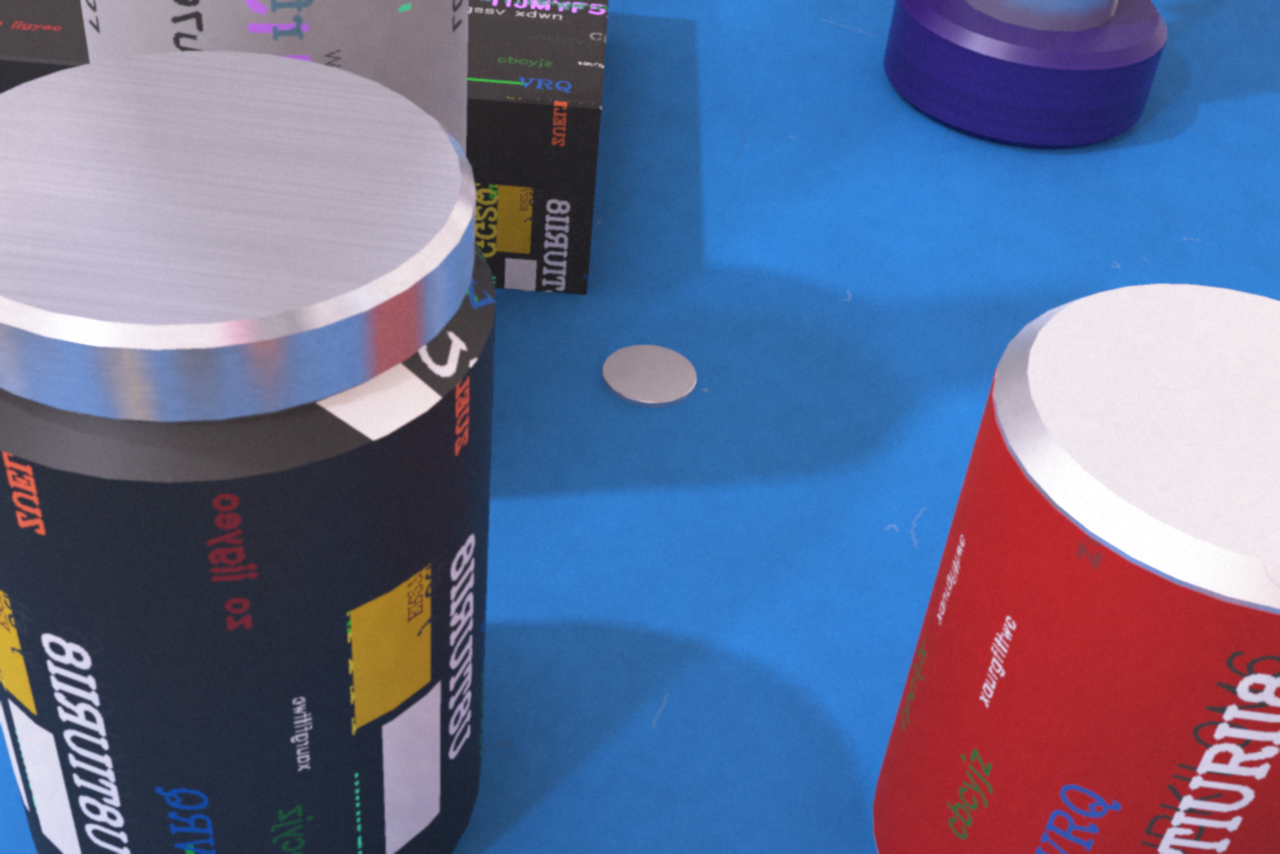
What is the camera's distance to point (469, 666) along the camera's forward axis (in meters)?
0.26

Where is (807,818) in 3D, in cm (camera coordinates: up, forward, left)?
(-7.5, 30.0, -3.2)

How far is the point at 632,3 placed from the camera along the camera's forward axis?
0.58 metres

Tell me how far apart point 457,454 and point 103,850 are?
89 mm

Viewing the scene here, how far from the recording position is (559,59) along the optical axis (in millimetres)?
410

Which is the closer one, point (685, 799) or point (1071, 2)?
point (685, 799)

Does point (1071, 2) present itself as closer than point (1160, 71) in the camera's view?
Yes

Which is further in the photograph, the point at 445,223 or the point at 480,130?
the point at 480,130

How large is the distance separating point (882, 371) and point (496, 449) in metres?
0.11

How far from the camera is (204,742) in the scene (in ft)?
0.73

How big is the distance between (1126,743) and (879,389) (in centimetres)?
19.2

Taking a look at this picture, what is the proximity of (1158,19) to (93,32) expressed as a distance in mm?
362

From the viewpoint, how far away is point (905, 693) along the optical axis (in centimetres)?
27.7

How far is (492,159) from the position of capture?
1.320ft

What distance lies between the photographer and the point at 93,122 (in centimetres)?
21.8

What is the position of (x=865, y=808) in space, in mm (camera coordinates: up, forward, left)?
(-74, 303, -44)

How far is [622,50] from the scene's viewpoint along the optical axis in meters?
0.55
